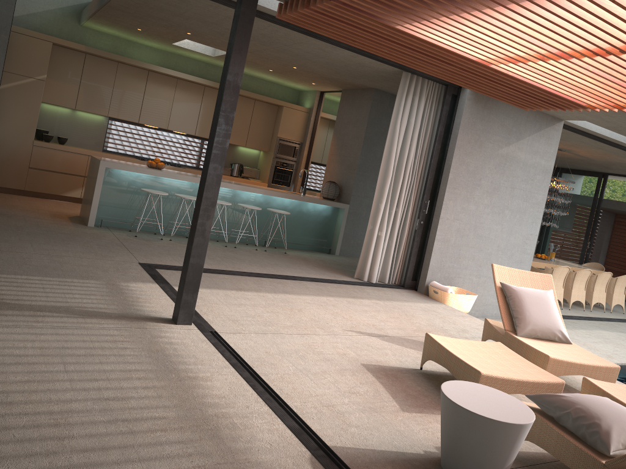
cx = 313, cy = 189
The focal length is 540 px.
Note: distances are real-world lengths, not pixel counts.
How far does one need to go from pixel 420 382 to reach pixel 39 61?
7577 mm

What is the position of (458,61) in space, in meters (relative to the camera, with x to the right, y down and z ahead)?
(1.51, -1.32, 5.58)

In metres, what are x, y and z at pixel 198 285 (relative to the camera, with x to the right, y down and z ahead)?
(-0.87, 0.73, 4.12)

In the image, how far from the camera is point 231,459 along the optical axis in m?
2.43

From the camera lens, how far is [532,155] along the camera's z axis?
829 cm

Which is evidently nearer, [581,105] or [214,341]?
[214,341]

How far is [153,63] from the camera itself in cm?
992

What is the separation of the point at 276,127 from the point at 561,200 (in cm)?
654

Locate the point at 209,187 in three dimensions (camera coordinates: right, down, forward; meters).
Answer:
(-0.77, -0.02, 4.05)

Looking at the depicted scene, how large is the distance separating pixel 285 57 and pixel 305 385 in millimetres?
5742

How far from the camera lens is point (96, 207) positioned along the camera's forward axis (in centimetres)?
723

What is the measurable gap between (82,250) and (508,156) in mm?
5923

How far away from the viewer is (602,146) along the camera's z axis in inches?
408

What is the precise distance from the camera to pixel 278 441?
2682 mm

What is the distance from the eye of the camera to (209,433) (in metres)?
2.61

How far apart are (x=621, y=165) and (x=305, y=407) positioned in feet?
39.4

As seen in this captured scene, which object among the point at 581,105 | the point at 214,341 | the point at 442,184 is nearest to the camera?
the point at 214,341

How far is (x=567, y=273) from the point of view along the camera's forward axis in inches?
411

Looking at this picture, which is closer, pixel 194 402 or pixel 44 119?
pixel 194 402

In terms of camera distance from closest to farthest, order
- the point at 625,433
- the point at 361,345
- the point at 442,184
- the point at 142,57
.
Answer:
the point at 625,433
the point at 361,345
the point at 442,184
the point at 142,57

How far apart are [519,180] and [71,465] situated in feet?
24.3

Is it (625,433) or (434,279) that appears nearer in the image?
(625,433)

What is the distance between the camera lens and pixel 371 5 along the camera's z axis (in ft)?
14.5
